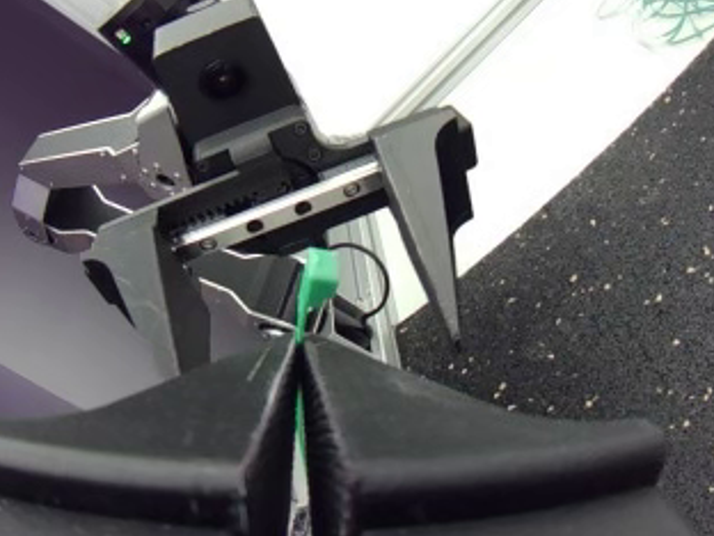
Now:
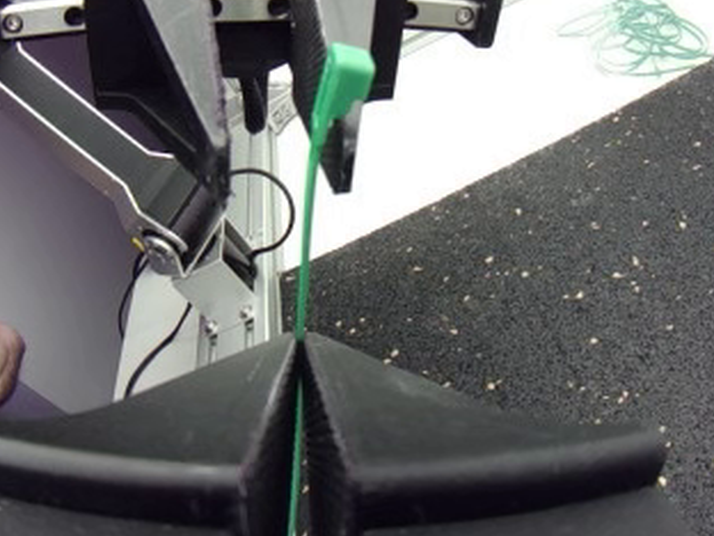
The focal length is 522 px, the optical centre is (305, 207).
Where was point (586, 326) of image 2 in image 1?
[668, 328]
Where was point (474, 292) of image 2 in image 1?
[565, 313]
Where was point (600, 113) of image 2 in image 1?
[653, 97]
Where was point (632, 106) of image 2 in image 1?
[680, 80]
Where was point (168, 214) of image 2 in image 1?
[276, 305]
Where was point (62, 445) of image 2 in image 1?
on the gripper
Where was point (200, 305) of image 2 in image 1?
hidden
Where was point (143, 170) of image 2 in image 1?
[243, 274]
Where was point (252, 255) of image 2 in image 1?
[364, 317]
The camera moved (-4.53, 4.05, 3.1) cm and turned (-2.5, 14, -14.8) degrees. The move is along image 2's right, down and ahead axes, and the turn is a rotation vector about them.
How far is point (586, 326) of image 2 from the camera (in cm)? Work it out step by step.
In image 1: (668, 328)
Lens distortion: too large to triangulate
Depth ≈ 31.2 cm
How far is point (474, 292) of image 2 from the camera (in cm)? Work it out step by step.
In image 1: (565, 313)
Lens distortion: too large to triangulate
Depth ≈ 38.6 cm
